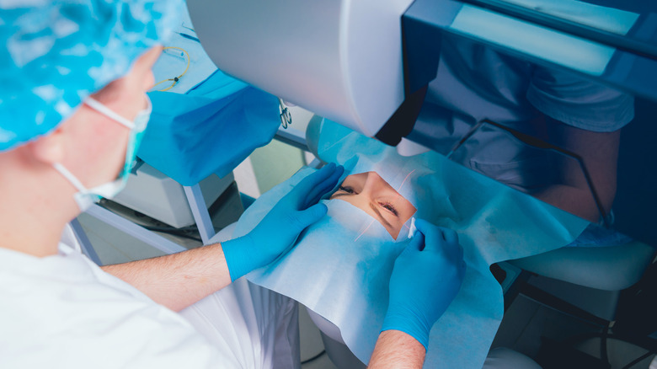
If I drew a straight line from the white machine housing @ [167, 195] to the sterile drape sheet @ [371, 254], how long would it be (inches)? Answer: Somewhere around 24.3 inches.
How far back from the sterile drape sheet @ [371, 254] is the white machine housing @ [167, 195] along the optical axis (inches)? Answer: Estimated 14.6 inches.
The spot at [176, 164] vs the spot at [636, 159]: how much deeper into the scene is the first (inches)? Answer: About 20.7 inches.
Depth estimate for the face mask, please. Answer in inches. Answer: I'd say 28.7 inches.
